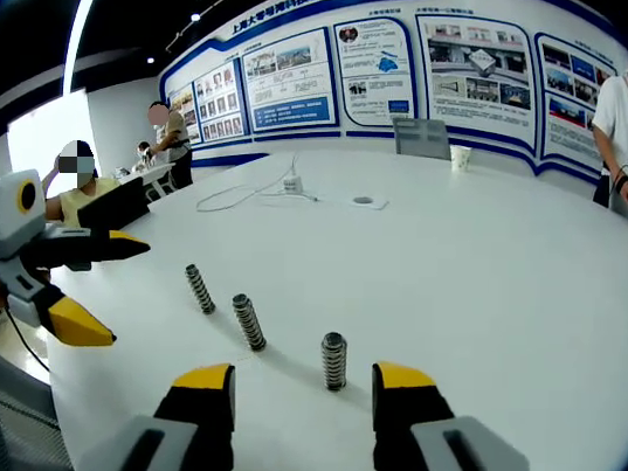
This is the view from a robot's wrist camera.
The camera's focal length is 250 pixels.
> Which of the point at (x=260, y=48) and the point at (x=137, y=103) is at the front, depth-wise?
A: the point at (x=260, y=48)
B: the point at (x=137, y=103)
A: the point at (x=260, y=48)
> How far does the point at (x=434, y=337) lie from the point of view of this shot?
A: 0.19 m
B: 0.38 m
A: 0.19 m
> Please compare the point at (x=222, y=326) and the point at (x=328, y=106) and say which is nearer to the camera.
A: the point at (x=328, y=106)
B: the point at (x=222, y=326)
B: the point at (x=222, y=326)
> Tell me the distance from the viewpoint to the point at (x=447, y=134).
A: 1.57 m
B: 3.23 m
A: 1.57 m
